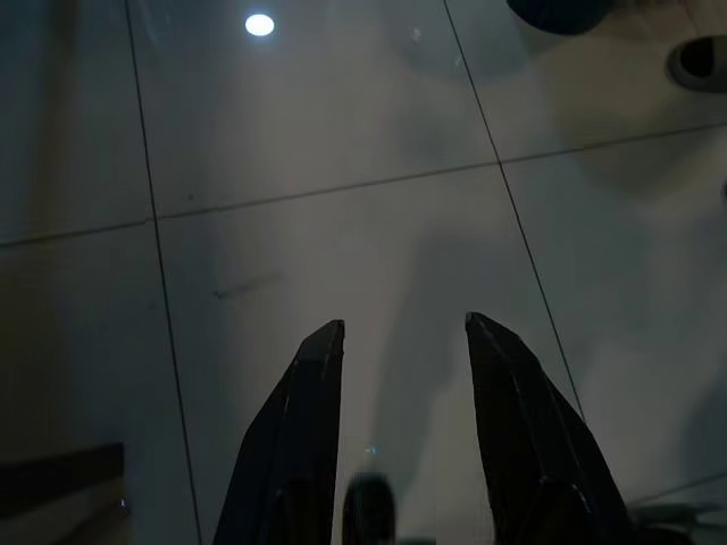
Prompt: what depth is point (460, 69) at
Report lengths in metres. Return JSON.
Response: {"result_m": 0.919}

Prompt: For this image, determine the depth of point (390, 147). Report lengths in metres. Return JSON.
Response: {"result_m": 0.867}

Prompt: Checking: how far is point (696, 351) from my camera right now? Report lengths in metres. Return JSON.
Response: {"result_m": 0.819}

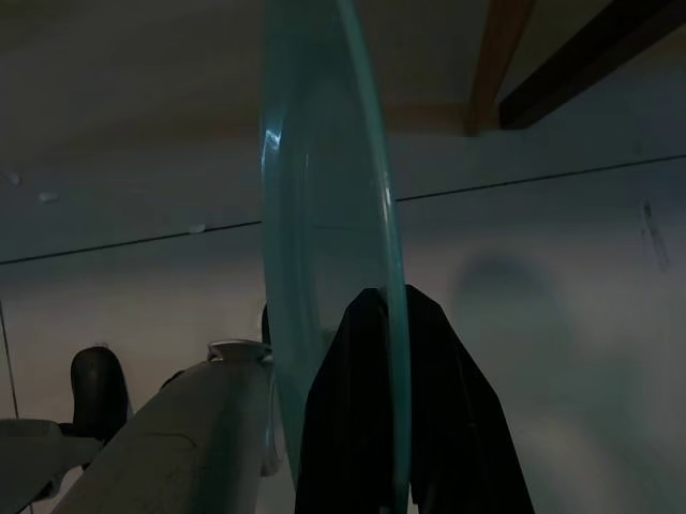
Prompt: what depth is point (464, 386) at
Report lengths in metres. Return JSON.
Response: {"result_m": 0.072}

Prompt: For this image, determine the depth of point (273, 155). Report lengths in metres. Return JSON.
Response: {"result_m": 0.197}

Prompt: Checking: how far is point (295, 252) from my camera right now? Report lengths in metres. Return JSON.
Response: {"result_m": 0.199}

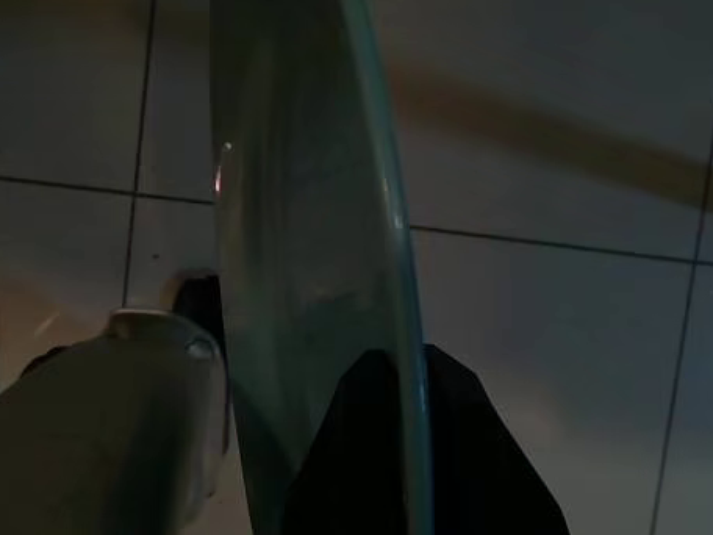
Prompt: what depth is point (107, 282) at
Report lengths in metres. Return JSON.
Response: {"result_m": 0.624}

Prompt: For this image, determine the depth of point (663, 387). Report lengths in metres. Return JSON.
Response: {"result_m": 0.707}

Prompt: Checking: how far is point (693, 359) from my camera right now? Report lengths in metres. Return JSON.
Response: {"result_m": 0.709}

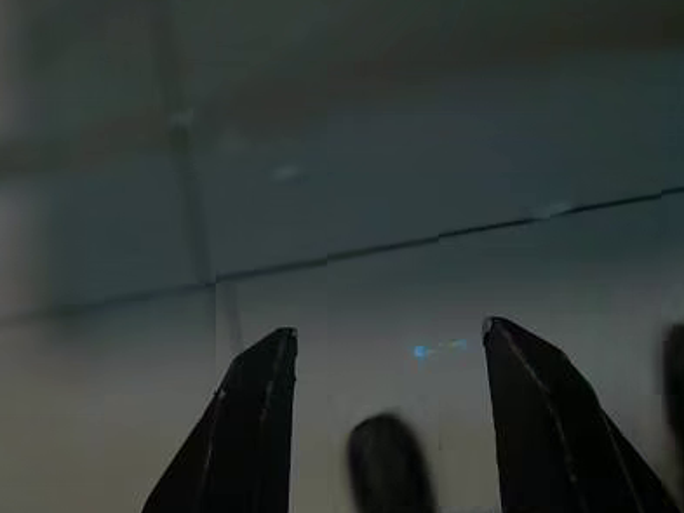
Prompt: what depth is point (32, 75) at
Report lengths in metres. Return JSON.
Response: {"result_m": 0.801}

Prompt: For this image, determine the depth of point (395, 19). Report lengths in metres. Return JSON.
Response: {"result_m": 0.829}

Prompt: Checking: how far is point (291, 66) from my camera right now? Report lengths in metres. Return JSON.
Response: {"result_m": 0.808}

